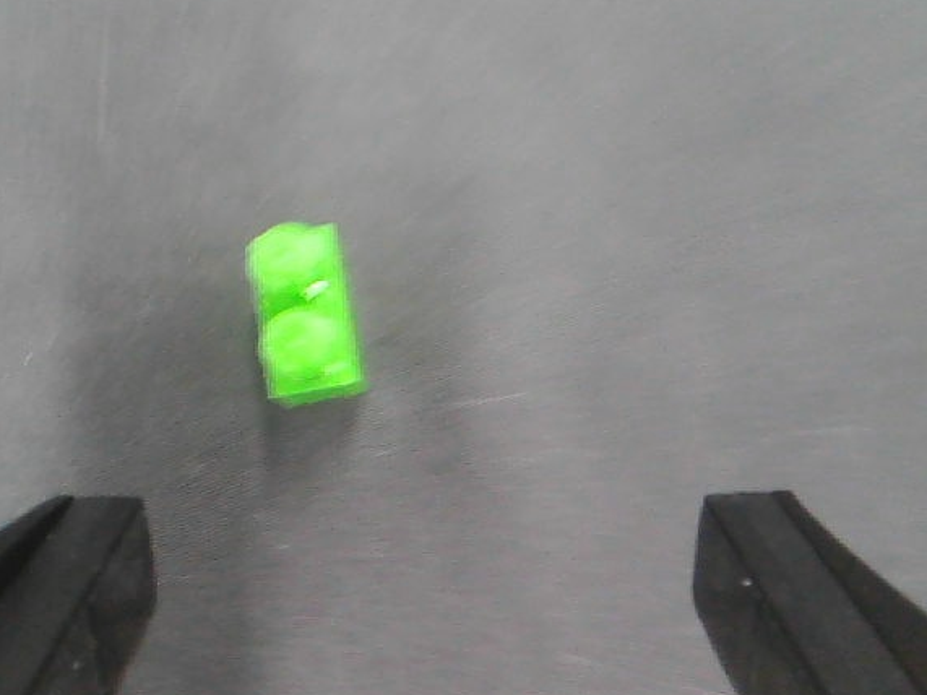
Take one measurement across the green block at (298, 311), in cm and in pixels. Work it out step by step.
True size: about 3.7 cm
Edges: (258, 319), (350, 303)
Size in the image = sqrt((350 - 258)^2 + (319 - 303)^2) = 93 px
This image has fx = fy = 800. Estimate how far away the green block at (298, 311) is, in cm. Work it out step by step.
Depth = focal length * true size / size in the image = 800 * 3.7 / 93 = 31.8 cm
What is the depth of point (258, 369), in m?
0.334
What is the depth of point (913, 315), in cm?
33.2
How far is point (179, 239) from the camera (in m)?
0.349
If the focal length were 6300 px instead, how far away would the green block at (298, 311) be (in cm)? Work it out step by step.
Depth = focal length * true size / size in the image = 6300 * 3.7 / 93 = 250.6 cm
